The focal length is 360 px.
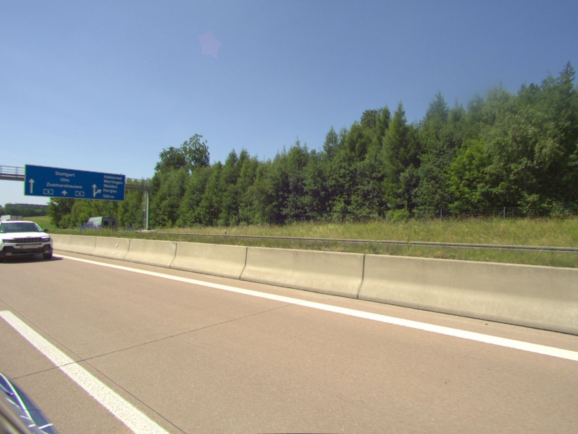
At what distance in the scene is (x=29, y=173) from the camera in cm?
4869

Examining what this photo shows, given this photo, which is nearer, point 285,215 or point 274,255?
point 274,255

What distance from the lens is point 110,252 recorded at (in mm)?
15070

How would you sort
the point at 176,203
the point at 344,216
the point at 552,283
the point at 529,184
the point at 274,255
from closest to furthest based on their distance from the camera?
the point at 552,283 → the point at 274,255 → the point at 529,184 → the point at 344,216 → the point at 176,203

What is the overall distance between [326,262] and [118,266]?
27.4 ft

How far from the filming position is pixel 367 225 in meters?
33.6

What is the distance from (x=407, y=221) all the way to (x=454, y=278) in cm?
3120

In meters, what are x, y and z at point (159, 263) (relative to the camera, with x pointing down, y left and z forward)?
(1.48, 4.21, 11.94)

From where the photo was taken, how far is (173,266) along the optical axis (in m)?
11.3

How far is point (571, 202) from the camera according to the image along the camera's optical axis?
2759 cm

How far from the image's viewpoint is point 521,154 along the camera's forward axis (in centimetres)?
2894

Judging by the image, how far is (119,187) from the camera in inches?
2236

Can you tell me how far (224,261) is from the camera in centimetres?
980

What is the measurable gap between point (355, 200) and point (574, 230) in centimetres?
2091

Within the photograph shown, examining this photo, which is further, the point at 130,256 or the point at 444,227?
the point at 444,227

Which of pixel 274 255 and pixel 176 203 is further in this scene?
pixel 176 203

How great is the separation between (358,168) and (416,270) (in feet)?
119

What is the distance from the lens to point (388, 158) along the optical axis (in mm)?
38704

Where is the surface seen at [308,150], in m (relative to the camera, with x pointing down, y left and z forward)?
(-11.21, -3.46, 62.81)

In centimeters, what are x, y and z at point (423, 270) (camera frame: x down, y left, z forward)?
(88, -230, 604)

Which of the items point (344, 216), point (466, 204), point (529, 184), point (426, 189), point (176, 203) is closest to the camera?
point (529, 184)

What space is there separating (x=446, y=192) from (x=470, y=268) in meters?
31.7

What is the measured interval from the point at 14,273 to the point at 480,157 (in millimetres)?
32300
